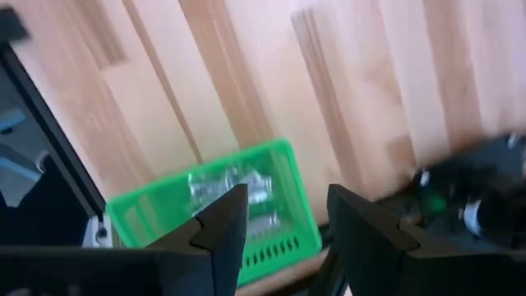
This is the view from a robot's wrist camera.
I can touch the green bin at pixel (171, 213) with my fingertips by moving 104 mm left, 99 mm down and 132 mm forward.
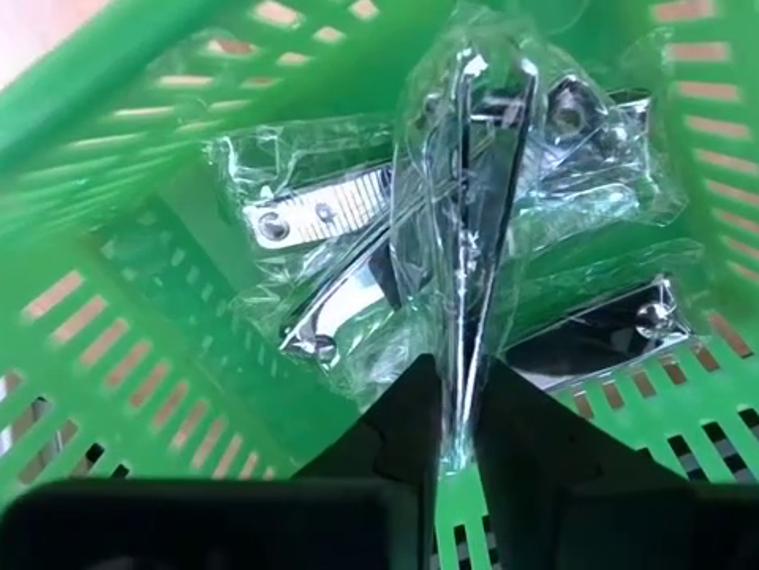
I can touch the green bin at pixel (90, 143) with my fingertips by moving 50 mm left, 50 mm up and 31 mm back.
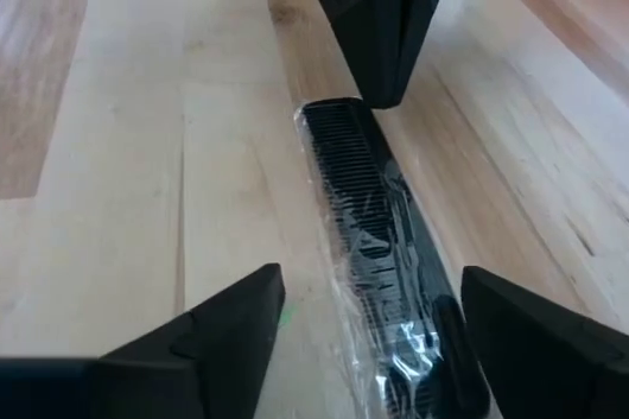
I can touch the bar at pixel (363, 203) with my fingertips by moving 0 mm left, 11 mm up and 35 mm forward.
